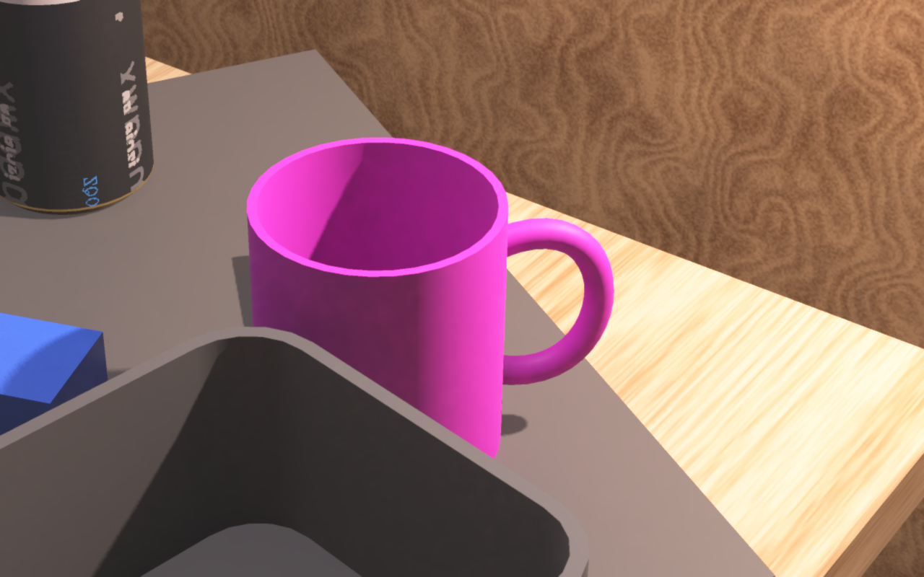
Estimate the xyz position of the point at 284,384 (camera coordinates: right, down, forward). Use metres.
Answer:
(-0.053, 0.029, 0.600)

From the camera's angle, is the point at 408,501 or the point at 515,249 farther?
the point at 515,249

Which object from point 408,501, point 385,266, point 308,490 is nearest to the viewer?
point 408,501

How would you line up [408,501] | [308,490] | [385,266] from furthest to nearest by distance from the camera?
1. [385,266]
2. [308,490]
3. [408,501]

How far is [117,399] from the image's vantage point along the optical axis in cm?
57.3

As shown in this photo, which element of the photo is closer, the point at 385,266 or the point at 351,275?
the point at 351,275

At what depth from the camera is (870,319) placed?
104.3 cm

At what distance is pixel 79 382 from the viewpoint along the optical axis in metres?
0.67

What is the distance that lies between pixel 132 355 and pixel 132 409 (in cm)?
13.4

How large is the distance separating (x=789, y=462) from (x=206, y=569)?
0.641 ft

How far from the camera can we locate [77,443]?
22.38 inches

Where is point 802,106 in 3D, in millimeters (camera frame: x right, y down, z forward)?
(170, -91, 1007)

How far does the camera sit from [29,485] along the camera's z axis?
0.56 meters

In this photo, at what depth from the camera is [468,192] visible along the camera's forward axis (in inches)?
25.68

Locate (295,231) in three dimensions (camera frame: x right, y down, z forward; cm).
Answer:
(-5.4, -1.9, 66.2)

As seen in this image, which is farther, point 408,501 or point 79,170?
point 79,170

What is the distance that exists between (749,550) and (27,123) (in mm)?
318

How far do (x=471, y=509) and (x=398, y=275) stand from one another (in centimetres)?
7.8

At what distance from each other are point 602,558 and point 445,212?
12.5 centimetres

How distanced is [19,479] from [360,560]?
110 mm

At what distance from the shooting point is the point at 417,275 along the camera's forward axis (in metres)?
0.59

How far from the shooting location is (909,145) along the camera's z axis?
0.98 m

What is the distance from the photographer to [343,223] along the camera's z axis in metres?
0.67
